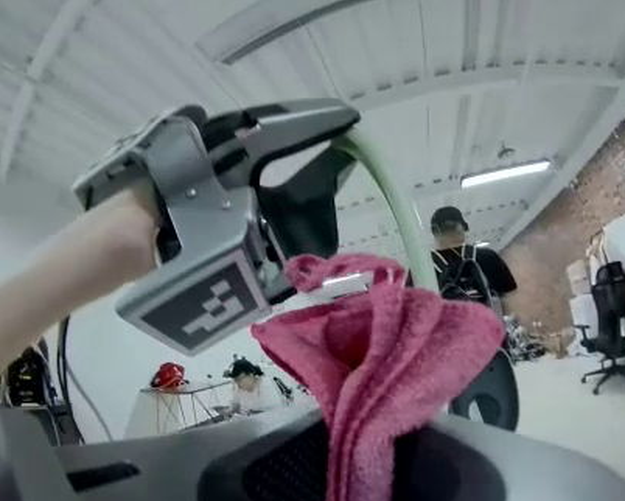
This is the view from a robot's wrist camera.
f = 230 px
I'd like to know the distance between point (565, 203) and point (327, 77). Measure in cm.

363.4

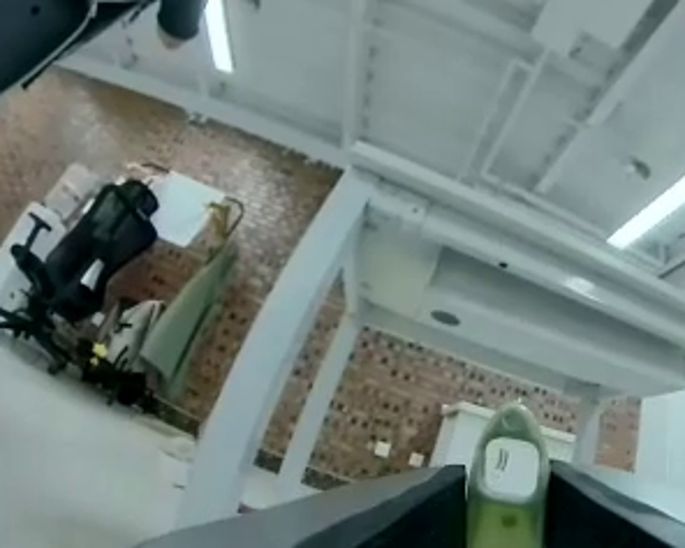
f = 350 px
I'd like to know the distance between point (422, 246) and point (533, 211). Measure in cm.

272.3

